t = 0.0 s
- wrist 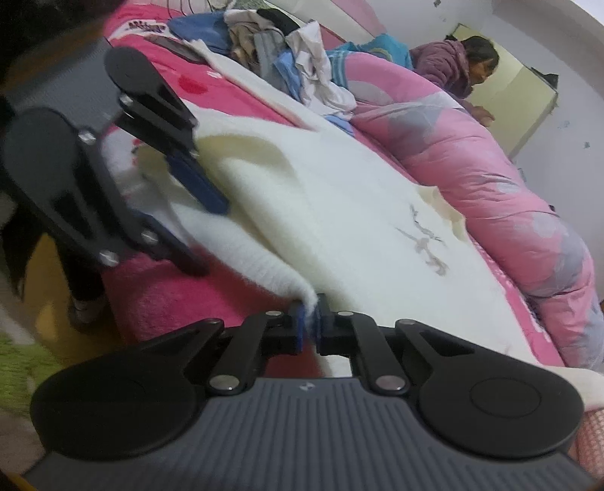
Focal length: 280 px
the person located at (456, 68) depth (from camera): 87.8 centimetres
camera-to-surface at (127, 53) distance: 12.8 centimetres
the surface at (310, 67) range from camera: 59.1 centimetres
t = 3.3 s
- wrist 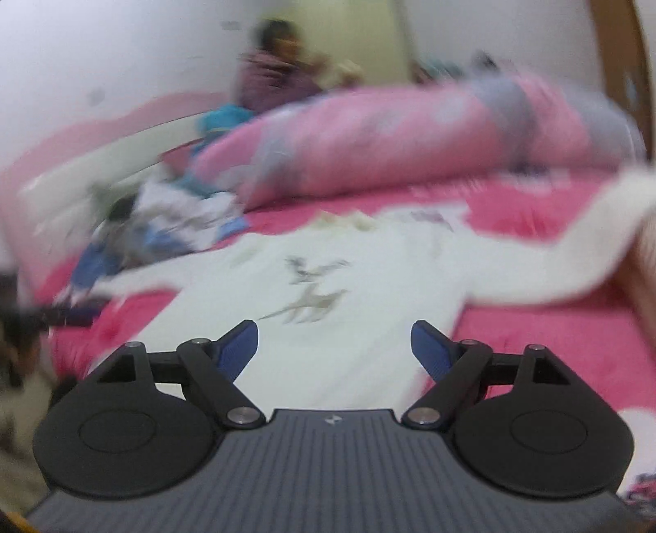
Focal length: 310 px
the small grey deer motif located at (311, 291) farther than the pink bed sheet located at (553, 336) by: 17.2 centimetres
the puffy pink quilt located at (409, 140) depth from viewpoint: 66.7 centimetres
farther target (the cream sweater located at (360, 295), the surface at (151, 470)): The cream sweater located at (360, 295)
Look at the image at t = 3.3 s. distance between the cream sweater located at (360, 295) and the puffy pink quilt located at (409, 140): 45.1 centimetres
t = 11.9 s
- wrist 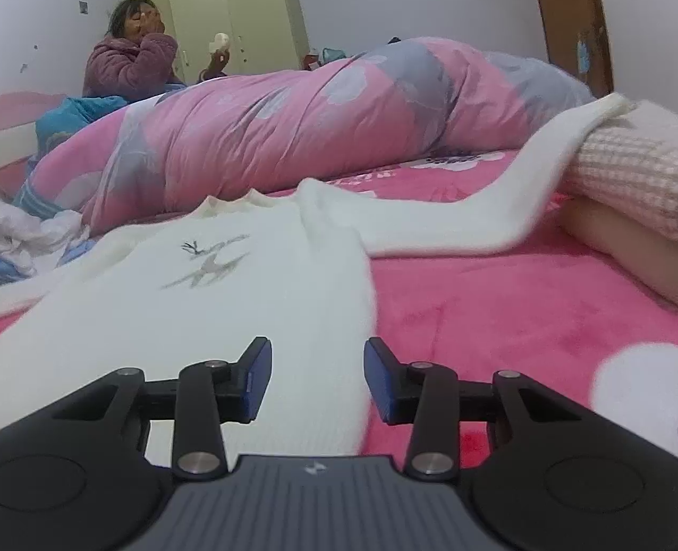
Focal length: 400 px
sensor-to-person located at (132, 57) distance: 96.3 centimetres
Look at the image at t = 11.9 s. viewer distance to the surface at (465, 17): 207.7 centimetres
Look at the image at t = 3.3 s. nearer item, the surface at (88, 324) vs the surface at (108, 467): The surface at (108, 467)
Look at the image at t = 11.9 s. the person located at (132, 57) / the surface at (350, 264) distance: 107.6 centimetres
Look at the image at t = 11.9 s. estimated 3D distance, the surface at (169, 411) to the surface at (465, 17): 273.9 centimetres
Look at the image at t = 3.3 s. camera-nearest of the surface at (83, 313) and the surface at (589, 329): The surface at (589, 329)
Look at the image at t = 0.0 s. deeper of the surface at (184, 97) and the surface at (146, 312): The surface at (184, 97)
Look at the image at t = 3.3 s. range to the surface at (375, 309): 35.3 centimetres
